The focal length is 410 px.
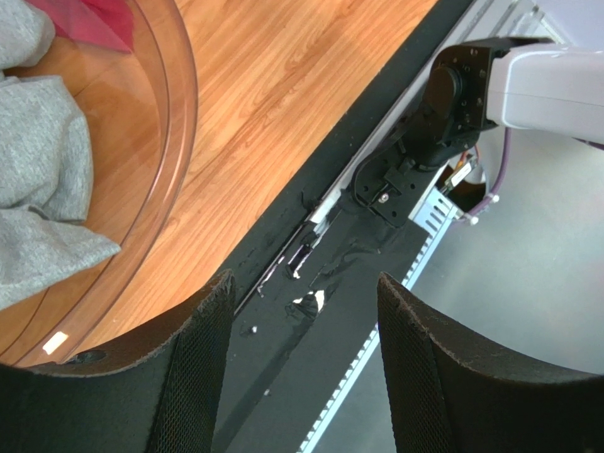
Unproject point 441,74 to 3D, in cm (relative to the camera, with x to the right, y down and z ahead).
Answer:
(11.6, -12.5, 33.5)

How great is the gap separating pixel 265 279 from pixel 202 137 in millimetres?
146

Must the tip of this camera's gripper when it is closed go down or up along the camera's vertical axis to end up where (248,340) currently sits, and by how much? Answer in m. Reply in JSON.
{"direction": "down", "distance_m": 0.082}

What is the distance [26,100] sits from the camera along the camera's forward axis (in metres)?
0.268

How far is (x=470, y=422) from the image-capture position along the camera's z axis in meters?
0.063

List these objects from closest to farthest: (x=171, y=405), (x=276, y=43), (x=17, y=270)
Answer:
(x=171, y=405) < (x=17, y=270) < (x=276, y=43)

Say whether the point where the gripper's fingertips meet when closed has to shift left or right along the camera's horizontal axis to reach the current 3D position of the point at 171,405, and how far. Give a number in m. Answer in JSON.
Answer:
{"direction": "left", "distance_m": 0.027}

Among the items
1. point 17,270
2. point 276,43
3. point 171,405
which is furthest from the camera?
point 276,43

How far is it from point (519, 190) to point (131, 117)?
17.37 inches

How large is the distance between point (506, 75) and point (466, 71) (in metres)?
0.035

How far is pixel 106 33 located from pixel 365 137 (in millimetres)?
268

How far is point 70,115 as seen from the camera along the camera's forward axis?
29.3 centimetres

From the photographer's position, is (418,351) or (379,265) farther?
(379,265)

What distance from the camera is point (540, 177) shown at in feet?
1.676

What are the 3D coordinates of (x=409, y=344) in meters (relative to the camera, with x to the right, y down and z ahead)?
(0.027, 0.029, 0.100)

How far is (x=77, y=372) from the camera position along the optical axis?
62 millimetres

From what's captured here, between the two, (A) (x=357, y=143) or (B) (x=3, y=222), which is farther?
(A) (x=357, y=143)

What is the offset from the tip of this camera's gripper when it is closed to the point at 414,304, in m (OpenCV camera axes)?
(0.030, 0.001, -0.037)

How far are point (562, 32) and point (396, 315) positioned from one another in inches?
25.30

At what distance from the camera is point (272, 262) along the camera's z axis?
0.389 meters

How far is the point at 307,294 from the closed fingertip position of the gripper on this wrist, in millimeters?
245

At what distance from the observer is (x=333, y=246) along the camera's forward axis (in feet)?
1.333

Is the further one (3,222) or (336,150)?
(336,150)

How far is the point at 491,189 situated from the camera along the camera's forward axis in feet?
1.577

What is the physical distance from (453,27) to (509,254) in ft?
0.963

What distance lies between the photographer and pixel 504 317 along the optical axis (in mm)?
454

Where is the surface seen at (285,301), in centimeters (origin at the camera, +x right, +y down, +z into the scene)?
(-1.5, 7.0, 38.2)
